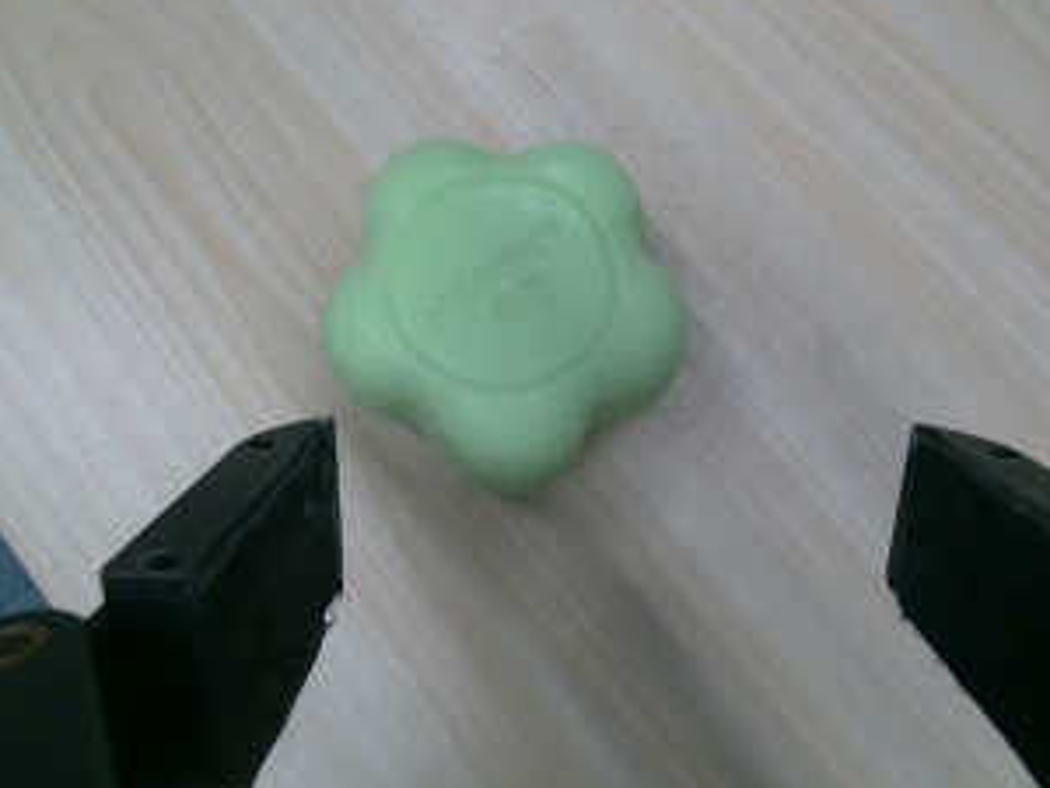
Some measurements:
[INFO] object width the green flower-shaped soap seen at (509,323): 6.0 centimetres
